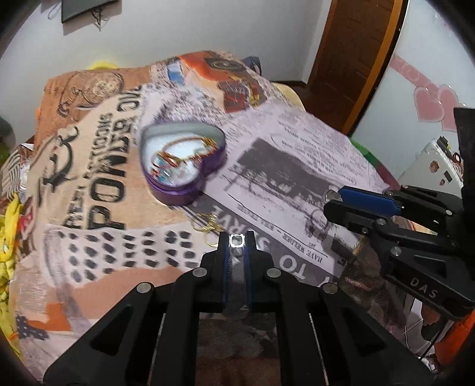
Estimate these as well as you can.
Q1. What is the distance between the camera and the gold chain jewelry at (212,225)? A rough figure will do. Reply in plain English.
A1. The depth is 17 centimeters.

